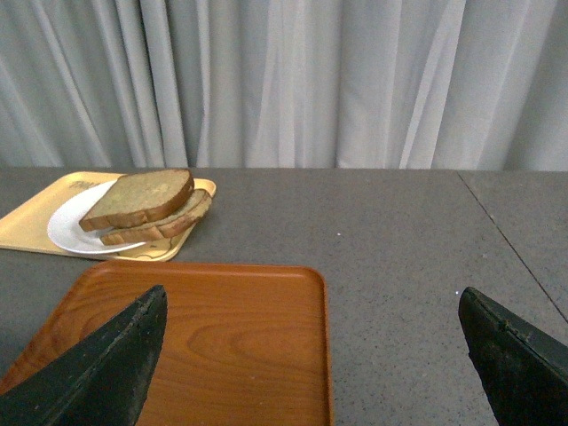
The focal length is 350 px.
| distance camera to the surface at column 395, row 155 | 66.8 cm. |
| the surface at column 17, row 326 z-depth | 38.7 cm. |
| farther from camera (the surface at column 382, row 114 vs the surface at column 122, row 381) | The surface at column 382, row 114. |
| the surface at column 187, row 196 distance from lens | 49.2 cm. |
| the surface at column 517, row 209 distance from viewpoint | 57.1 cm. |
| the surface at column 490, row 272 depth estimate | 45.1 cm. |
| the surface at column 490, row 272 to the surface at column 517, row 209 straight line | 18.6 cm. |
